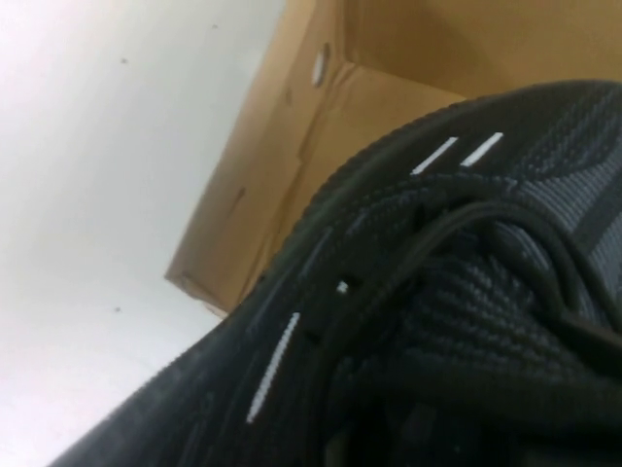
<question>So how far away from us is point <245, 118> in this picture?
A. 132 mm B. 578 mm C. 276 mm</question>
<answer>C</answer>
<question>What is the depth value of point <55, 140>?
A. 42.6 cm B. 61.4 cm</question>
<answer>A</answer>
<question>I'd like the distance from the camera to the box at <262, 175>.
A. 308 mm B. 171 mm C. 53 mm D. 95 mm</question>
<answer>A</answer>
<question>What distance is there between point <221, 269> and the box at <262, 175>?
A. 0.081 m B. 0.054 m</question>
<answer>B</answer>
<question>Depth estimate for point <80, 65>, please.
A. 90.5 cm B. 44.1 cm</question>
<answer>B</answer>
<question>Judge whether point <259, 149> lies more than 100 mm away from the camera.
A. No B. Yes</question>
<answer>B</answer>
